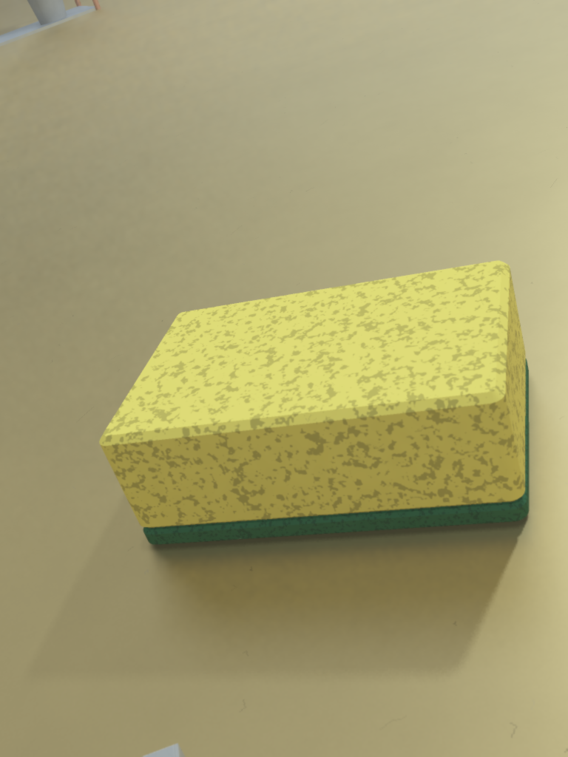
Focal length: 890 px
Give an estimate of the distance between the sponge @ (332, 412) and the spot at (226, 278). approximately 209 mm
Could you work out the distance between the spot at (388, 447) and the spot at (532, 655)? approximately 60 mm
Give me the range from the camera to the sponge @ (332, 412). approximately 224 mm
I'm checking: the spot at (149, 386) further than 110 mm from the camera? yes
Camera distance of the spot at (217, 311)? approximately 294 mm
